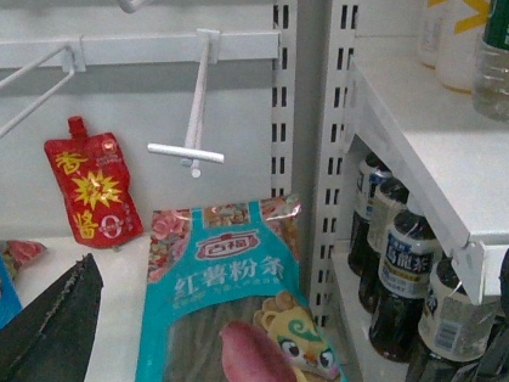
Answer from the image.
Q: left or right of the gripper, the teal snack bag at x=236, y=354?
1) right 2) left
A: 2)
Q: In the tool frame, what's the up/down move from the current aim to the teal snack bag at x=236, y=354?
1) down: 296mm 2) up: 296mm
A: 1)
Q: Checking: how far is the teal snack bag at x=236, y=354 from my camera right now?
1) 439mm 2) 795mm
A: 1)
